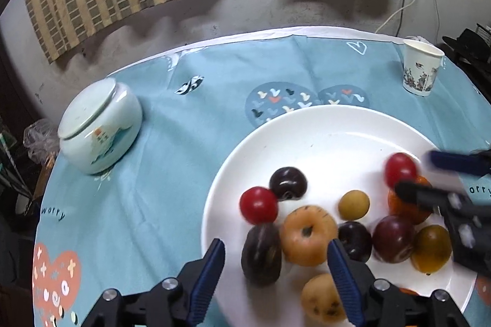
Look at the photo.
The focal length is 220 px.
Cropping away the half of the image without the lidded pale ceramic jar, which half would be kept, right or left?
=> left
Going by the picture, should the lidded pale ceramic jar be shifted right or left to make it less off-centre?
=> right
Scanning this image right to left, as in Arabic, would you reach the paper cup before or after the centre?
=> before
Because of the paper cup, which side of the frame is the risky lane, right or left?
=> right
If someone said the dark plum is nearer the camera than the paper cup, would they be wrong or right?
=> right
